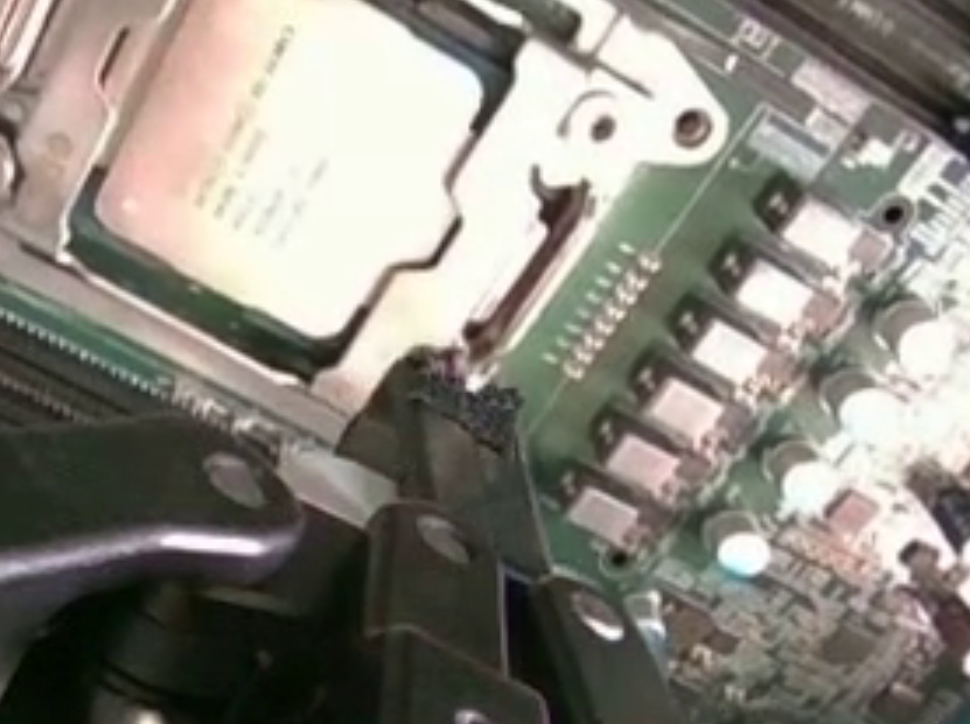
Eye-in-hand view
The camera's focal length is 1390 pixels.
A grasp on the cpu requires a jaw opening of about 44 mm.
